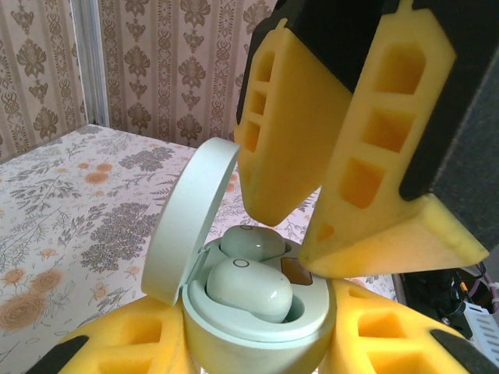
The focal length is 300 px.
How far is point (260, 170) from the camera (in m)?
0.102
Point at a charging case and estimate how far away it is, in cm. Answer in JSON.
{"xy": [261, 331], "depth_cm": 6.2}
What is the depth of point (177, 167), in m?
0.638
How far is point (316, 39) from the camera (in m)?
0.095
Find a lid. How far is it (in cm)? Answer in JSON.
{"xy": [191, 226], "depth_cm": 6.1}
